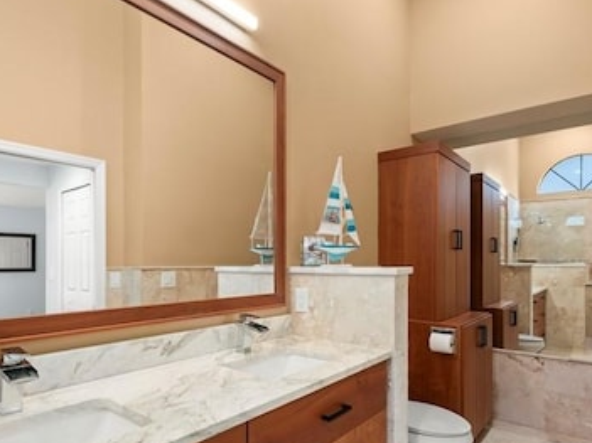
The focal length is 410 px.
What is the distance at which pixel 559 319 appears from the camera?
3.12 metres

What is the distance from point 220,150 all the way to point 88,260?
72cm

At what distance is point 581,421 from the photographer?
2.61 meters

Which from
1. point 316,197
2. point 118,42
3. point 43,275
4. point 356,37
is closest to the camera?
point 43,275

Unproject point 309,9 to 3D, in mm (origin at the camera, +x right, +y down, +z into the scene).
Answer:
(63, -1077, 2232)

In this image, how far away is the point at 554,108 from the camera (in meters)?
2.67

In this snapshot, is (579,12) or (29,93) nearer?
(29,93)

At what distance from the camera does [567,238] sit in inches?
131

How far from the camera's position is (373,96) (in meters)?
2.69

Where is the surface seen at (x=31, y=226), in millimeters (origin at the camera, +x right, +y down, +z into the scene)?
(-760, 21, 1150)

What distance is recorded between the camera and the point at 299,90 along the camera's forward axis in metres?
2.11

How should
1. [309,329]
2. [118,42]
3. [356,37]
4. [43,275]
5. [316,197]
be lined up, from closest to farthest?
[43,275] < [118,42] < [309,329] < [316,197] < [356,37]

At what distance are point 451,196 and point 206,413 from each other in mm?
2125

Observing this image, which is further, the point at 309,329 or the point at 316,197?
the point at 316,197

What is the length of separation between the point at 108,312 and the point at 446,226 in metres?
1.96

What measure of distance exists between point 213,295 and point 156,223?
1.18ft

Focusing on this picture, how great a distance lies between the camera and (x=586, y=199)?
3311 millimetres

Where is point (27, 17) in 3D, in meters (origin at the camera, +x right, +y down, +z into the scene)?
(-0.75, -0.56, 1.18)

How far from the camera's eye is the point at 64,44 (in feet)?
4.09

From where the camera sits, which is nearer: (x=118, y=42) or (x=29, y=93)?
(x=29, y=93)

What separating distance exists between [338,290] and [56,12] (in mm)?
1367

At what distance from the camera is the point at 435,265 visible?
2.40m

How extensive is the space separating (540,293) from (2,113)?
3603 mm
